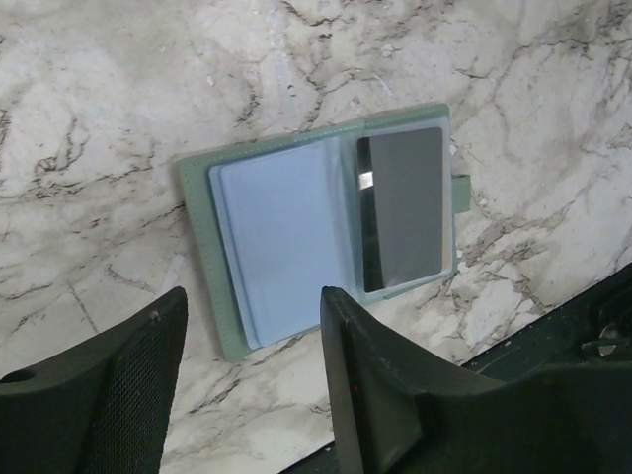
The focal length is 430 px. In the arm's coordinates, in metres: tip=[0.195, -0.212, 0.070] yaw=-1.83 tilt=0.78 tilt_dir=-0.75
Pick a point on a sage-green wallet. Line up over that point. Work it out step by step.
Sage-green wallet: at (198, 197)
Where the gripper would land: (208, 261)
Offset right in the picture ≈ -0.004 m
Offset up in the picture ≈ 0.029 m
Picture right, in the arm's axes = (cos(yaw), sin(yaw)) = (cos(-1.83), sin(-1.83)) = (-0.256, -0.967)
Picture up, in the arm's axes = (-sin(yaw), cos(yaw)) = (0.967, -0.256)
Move = offset right × picture right + offset up × picture up = -0.004 × (-0.256, -0.967) + 0.029 × (0.967, -0.256) = (0.029, -0.004) m
Target = tip + move = (0.195, -0.212) + (0.029, -0.004) = (0.224, -0.216) m
Length of the move = √(0.029² + (-0.004)²) = 0.029 m
Lined up already (within 0.02 m)? 0.029 ≥ 0.02, so no
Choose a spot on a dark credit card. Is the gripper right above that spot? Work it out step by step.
Dark credit card: at (408, 207)
Where the gripper would land: (208, 261)
Offset right in the picture ≈ 0.112 m
Offset up in the picture ≈ 0.019 m
Picture right, in the arm's axes = (cos(yaw), sin(yaw)) = (cos(-1.83), sin(-1.83)) = (-0.256, -0.967)
Picture up, in the arm's axes = (-sin(yaw), cos(yaw)) = (0.967, -0.256)
Move = offset right × picture right + offset up × picture up = 0.112 × (-0.256, -0.967) + 0.019 × (0.967, -0.256) = (-0.010, -0.113) m
Target = tip + move = (0.195, -0.212) + (-0.010, -0.113) = (0.185, -0.325) m
Length of the move = √((-0.010)² + (-0.113)²) = 0.113 m
Lined up (within 0.02 m)? 0.113 ≥ 0.02, so no
